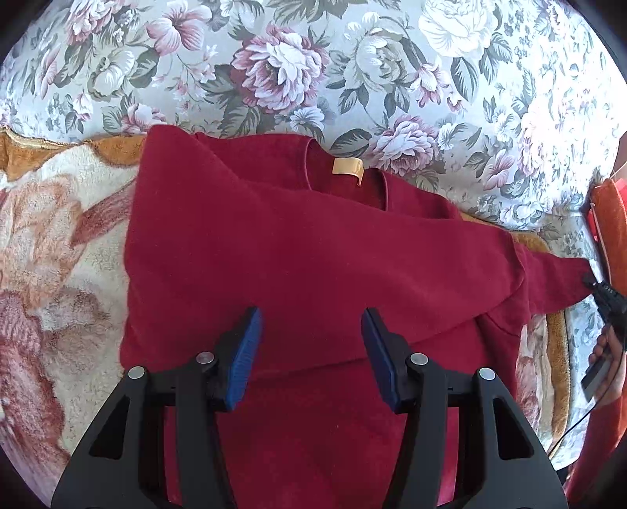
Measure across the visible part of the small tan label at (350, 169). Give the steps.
Physical size ~ 3.0 cm
Opposite edges: (333, 164), (363, 173)
Apparent size = sqrt((363 - 333)**2 + (173 - 164)**2) = 31 px
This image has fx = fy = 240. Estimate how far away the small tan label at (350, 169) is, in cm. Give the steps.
Depth = focal length * physical size / apparent size = 240 * 3.0 / 31 = 23.2 cm
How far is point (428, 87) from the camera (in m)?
0.179
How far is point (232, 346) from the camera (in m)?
0.084
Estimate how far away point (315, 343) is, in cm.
13.2
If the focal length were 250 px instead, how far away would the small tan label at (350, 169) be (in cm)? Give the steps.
Depth = focal length * physical size / apparent size = 250 * 3.0 / 31 = 24.2 cm
